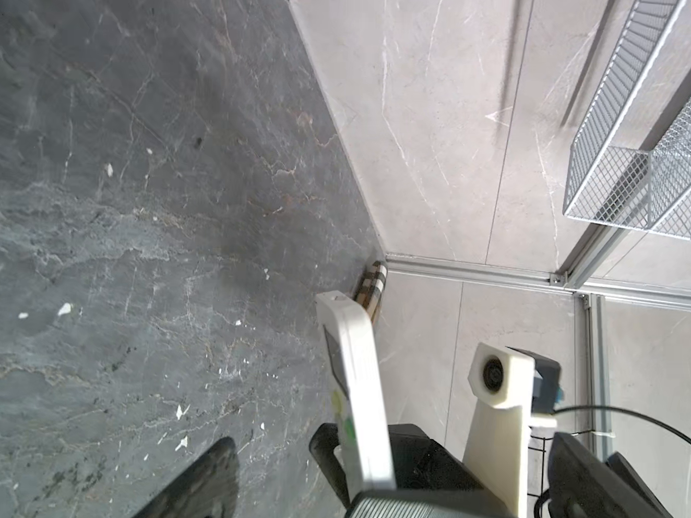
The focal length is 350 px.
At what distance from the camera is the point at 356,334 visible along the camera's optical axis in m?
0.146

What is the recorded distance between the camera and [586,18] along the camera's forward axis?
294mm

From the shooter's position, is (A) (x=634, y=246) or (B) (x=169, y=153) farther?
(A) (x=634, y=246)

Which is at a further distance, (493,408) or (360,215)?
(360,215)

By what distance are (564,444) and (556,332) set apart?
77.8cm

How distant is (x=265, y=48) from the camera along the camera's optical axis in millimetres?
315

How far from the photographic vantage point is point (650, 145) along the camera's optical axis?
376 millimetres

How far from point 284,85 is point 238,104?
7.4 cm

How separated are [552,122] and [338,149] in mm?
275

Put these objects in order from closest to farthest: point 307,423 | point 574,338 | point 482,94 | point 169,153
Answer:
point 169,153, point 482,94, point 307,423, point 574,338

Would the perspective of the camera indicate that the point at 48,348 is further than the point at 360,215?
No

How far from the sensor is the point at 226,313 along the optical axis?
1.007ft

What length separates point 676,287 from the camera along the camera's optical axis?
25.47 inches

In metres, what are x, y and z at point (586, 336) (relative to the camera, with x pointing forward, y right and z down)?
(0.696, 0.528, 0.159)

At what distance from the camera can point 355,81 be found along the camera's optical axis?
435 mm

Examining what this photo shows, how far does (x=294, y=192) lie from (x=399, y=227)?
0.387 m

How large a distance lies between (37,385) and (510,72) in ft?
1.453

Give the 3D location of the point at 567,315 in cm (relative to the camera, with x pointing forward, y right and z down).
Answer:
(73.1, 50.6, 12.0)

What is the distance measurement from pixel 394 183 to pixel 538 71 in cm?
28.5

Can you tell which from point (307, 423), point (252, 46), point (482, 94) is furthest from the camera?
point (307, 423)

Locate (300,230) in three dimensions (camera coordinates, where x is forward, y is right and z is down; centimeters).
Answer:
(40.9, -4.8, -3.1)

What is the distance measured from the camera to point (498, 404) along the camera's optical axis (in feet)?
0.627

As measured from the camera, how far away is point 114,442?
22.7cm
